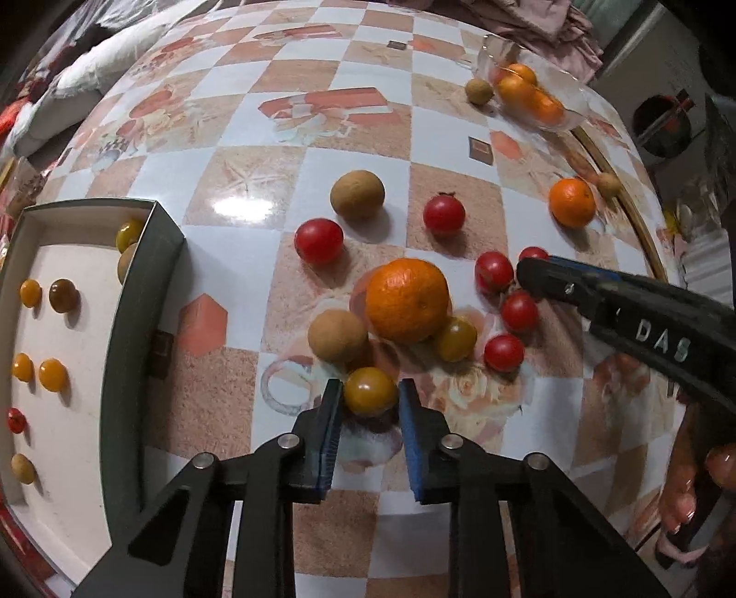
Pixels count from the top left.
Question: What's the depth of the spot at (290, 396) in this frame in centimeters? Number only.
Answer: 12.6

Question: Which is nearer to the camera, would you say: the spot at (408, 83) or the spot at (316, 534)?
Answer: spot at (316, 534)

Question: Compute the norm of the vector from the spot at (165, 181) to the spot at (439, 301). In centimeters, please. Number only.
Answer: 18.8

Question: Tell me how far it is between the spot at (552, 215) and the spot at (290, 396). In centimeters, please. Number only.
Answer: 21.0

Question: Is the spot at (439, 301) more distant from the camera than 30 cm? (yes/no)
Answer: No.

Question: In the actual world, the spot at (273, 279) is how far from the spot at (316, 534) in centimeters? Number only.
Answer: 13.4

